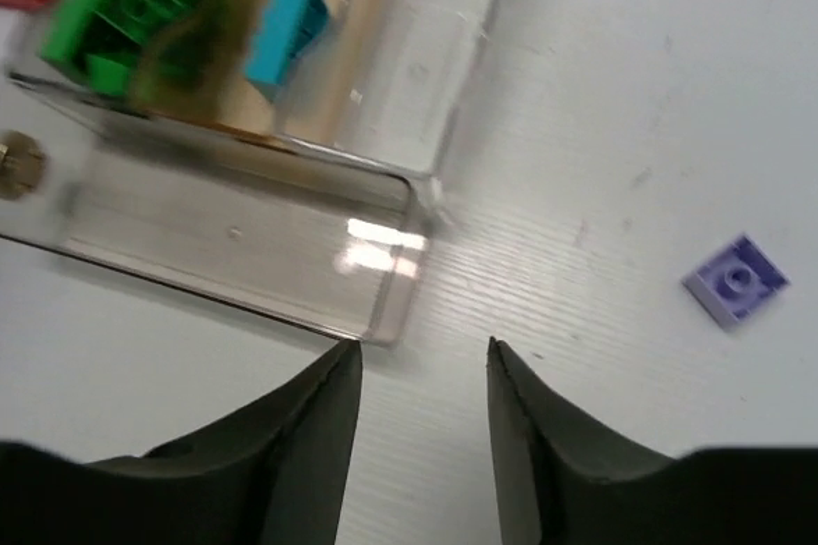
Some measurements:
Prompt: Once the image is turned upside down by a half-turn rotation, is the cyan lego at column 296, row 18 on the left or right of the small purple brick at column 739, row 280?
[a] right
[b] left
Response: a

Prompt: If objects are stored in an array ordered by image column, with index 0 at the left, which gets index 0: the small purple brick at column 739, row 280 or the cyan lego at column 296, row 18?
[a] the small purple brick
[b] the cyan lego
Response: b

